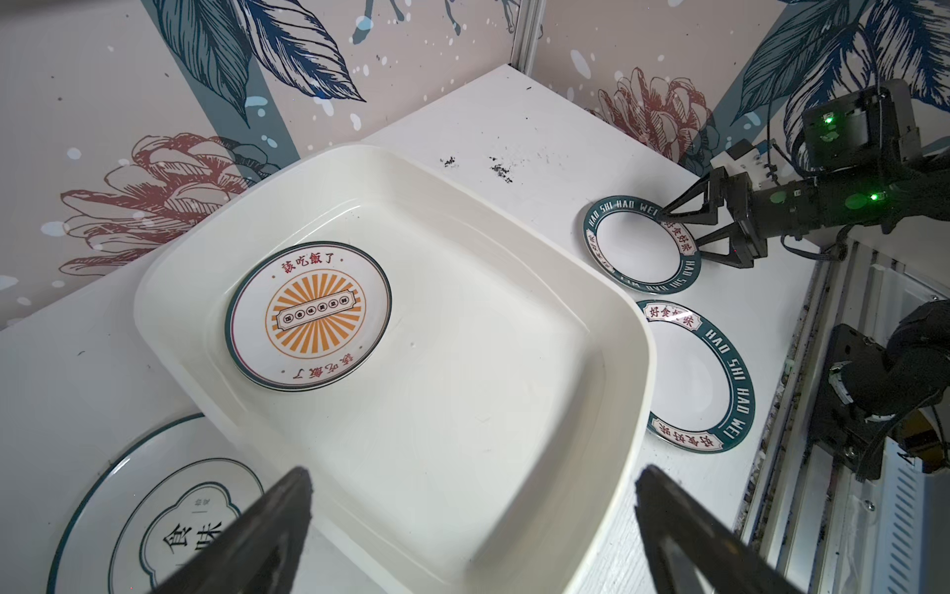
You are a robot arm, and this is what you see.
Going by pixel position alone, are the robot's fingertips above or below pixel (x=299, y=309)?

Below.

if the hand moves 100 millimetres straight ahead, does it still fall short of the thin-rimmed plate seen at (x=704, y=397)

Yes.

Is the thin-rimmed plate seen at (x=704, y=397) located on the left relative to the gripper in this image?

No.

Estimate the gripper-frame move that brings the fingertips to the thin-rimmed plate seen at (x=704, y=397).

286 millimetres to the right; 203 millimetres down; 243 millimetres forward.

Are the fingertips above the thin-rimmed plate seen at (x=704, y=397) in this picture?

No.

